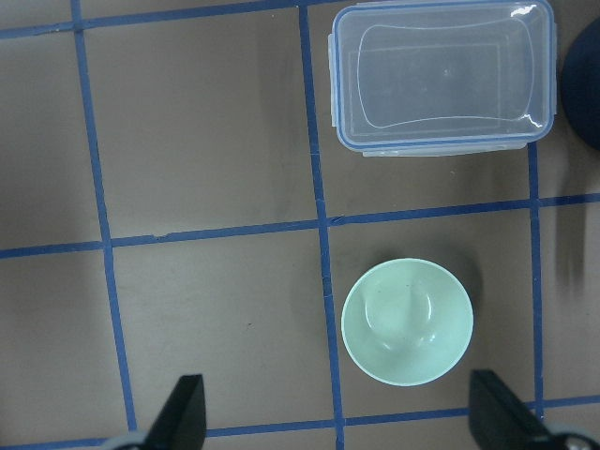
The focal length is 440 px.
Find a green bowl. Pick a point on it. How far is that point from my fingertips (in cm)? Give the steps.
Where the fingertips would meet: at (333, 382), depth ≈ 16.0 cm
Green bowl: at (407, 314), depth ≈ 49.9 cm
Ahead = object depth - fingertip depth = 49.9 - 16.0 = 33.9 cm
Right of the fingertips ≈ 10.9 cm
Down from the fingertips ≈ 4.5 cm
Total distance = √(ahead² + right² + down²) = √(33.9² + 10.9² + 4.5²) = 35.9 cm
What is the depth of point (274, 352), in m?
0.509
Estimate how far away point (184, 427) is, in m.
0.121
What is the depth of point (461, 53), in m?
0.405
